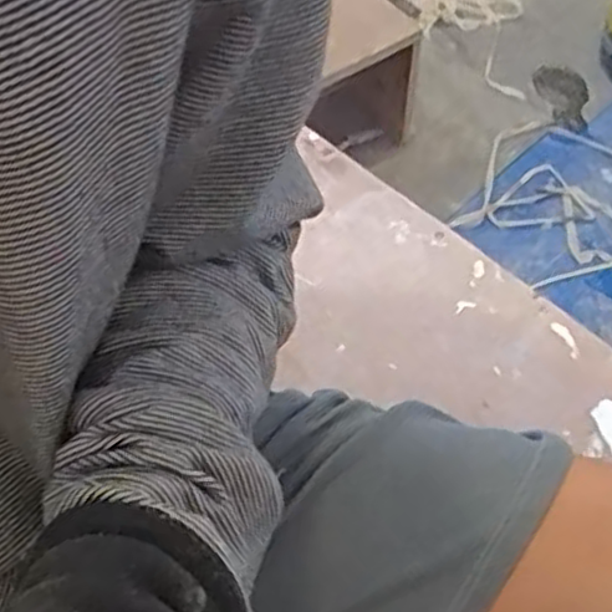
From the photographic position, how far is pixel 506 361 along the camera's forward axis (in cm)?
59.9

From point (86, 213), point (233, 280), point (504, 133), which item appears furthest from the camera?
point (504, 133)

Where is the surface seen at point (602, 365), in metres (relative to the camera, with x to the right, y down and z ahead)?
(0.214, 0.043, 0.593)

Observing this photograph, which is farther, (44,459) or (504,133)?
(504,133)

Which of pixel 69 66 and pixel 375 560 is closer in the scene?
pixel 69 66

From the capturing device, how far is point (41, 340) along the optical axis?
0.875 feet

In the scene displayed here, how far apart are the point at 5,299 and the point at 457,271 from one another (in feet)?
1.44

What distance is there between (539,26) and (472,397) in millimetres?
1242

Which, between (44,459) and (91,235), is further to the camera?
(44,459)

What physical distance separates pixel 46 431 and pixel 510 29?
1.57 metres

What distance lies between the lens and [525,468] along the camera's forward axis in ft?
1.36

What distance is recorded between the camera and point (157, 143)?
0.27 metres

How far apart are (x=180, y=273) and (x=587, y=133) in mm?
1343

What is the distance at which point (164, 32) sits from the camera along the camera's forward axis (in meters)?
0.24

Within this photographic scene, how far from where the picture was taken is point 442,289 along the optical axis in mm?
638

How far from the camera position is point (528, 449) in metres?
0.43

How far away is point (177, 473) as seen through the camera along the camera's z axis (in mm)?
267

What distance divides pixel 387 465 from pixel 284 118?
184mm

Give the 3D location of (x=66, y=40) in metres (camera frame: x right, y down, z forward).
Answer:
(-0.061, -0.067, 0.225)

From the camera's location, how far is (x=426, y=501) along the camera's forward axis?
0.40 meters

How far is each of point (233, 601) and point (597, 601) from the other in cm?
20.8

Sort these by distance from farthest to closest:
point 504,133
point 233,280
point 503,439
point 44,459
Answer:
1. point 504,133
2. point 503,439
3. point 233,280
4. point 44,459

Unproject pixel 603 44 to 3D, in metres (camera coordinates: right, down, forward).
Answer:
(0.541, -0.469, 1.558)
